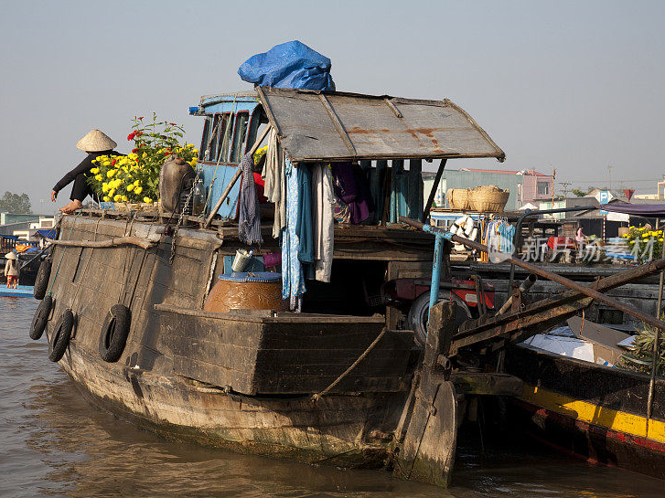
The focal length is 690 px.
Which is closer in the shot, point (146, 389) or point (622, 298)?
point (146, 389)

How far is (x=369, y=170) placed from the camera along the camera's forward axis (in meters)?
6.91

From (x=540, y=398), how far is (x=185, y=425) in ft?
11.6

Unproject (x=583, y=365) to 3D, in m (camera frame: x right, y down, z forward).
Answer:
(2.34, 1.08, 6.45)

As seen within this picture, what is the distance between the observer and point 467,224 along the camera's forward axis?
17.6 meters

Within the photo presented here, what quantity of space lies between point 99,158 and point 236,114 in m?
3.52

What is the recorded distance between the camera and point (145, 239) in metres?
6.96

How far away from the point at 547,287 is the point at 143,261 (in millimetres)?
6703

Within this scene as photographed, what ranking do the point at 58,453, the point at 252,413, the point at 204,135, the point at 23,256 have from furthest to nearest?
the point at 23,256, the point at 204,135, the point at 58,453, the point at 252,413

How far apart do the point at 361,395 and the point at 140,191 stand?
15.7ft

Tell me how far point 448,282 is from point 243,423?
229cm

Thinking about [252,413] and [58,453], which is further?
[58,453]

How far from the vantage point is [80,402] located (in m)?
8.89

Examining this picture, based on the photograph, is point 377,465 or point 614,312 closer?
point 377,465

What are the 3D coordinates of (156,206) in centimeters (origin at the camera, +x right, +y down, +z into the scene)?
(-208, -51, 811)

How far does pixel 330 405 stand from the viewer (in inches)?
211

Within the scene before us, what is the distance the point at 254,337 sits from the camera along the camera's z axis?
4670 mm

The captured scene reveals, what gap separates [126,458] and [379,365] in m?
2.75

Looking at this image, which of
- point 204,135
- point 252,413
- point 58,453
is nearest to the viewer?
point 252,413

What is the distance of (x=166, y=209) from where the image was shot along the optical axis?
745 cm

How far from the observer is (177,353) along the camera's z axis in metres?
5.40

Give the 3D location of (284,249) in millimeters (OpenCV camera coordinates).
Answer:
(-398, 0, 5640)

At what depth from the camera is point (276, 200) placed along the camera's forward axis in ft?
18.8
